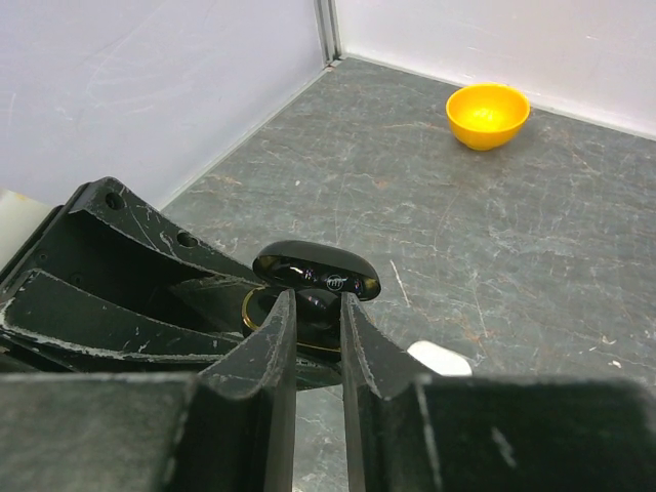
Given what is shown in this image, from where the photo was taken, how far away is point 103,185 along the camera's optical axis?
16.2cm

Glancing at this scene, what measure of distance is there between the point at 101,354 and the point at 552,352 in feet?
1.38

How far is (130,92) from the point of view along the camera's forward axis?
0.58 meters

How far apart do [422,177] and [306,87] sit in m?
0.33

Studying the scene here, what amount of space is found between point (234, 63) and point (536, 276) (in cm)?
58.9

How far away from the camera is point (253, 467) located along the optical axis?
0.06 meters

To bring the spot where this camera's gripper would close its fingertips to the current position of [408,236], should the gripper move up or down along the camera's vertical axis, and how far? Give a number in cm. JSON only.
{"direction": "up", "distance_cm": 3.4}

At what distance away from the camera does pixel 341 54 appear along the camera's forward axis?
853mm

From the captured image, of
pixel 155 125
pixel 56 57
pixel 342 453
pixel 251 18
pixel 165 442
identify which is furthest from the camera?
pixel 251 18

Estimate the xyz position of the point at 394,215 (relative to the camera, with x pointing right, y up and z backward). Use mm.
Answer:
(93, 42, -549)

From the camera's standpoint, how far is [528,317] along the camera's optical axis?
43.6cm

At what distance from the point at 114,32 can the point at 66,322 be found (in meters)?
0.54

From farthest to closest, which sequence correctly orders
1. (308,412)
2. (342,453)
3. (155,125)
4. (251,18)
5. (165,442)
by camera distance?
(251,18) → (155,125) → (308,412) → (342,453) → (165,442)

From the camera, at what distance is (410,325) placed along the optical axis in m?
0.45

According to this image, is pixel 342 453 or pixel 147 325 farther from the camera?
pixel 342 453

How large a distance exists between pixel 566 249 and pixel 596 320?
93mm

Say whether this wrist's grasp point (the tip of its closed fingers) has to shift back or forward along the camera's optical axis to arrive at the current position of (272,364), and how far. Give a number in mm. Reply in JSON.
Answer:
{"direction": "back", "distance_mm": 65}

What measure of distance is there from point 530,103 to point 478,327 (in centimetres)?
41.5

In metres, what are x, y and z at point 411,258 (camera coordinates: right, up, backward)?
(0.107, -0.015, -0.503)

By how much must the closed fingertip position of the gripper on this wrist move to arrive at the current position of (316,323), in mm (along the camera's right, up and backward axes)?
(-2, -8, -4)

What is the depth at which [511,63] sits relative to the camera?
0.64 m

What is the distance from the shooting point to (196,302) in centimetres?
19.8

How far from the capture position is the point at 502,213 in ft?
1.71

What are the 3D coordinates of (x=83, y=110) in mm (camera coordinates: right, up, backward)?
(-333, 188, -545)

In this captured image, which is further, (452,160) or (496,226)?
(452,160)

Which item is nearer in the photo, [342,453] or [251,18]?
[342,453]

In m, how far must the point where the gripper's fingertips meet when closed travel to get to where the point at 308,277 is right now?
0.02
